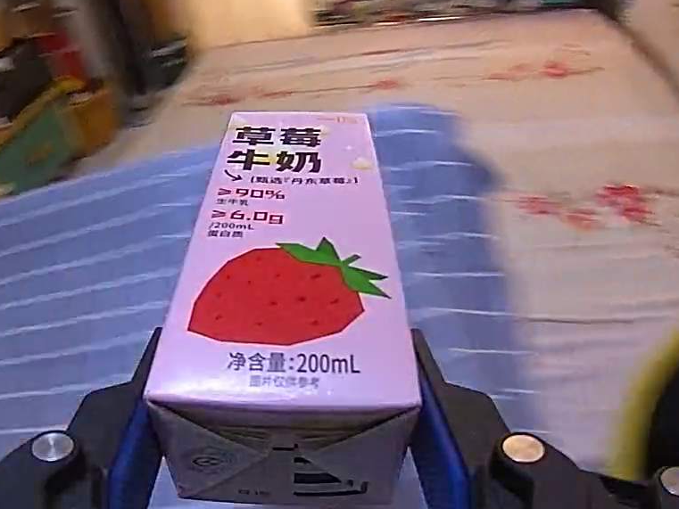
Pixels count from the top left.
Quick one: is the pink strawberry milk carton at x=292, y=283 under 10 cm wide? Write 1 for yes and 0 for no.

1

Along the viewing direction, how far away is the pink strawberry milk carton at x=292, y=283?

About 11.6 cm

